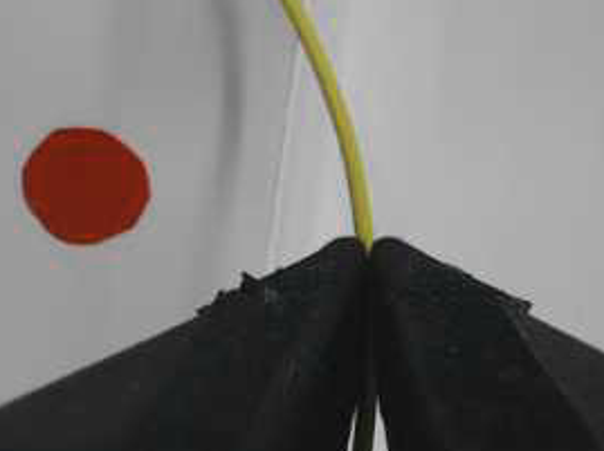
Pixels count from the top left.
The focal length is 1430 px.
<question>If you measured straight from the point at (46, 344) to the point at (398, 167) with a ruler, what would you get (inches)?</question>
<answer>2.4 inches</answer>
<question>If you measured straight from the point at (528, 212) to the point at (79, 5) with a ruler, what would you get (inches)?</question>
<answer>3.0 inches</answer>
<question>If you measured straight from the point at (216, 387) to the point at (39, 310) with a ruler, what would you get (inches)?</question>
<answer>4.2 inches</answer>
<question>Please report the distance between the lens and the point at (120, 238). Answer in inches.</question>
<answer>7.7 inches</answer>
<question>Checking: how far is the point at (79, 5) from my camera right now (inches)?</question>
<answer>7.4 inches</answer>
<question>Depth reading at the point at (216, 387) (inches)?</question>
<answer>3.7 inches</answer>
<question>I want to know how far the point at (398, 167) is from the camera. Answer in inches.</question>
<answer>8.6 inches</answer>
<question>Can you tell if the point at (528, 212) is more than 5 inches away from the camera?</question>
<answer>yes</answer>
